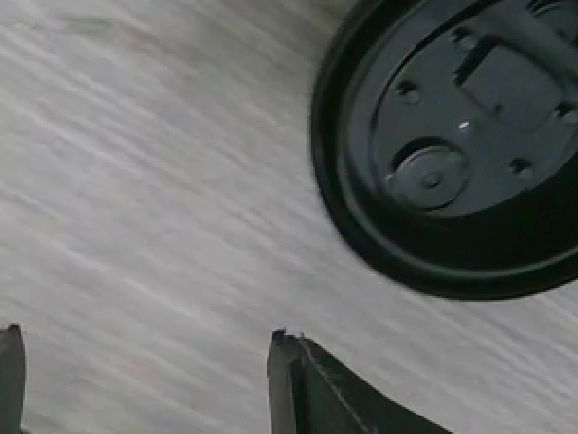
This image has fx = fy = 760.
The surface at 353,335 and the surface at 51,43 are 0.130 meters apart.
The depth of the surface at 55,172 is 0.218 meters.
In this photo, of the surface at 364,368 and the surface at 269,113, the one closer to the camera is the surface at 269,113.
Looking through the camera, the surface at 51,43 is about 0.199 meters away.
The camera sees the surface at 407,74 at a depth of 0.187 meters.
From the viewpoint of this photo, the surface at 300,183 is 0.223 meters away.
In this image, the depth of the surface at 353,335 is roughly 0.251 meters.
